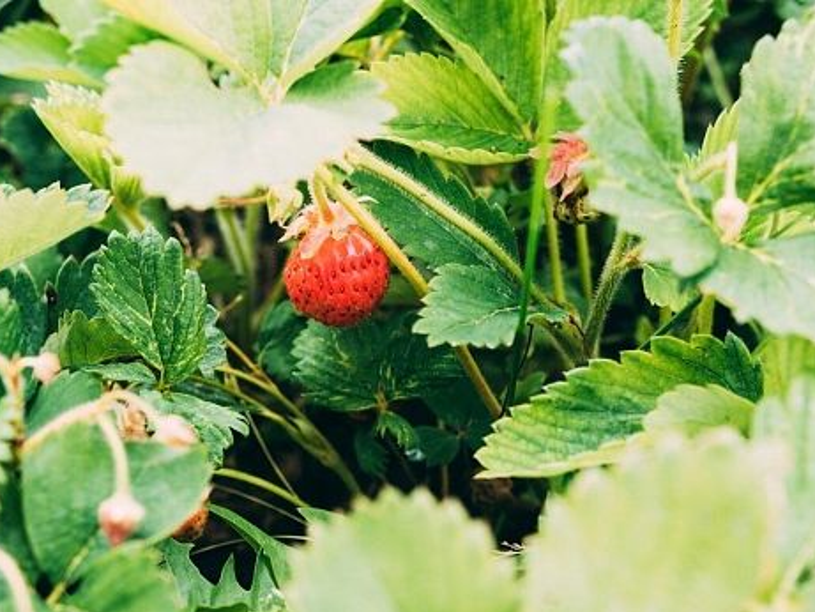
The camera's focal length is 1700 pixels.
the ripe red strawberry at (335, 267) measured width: 1.9 cm.
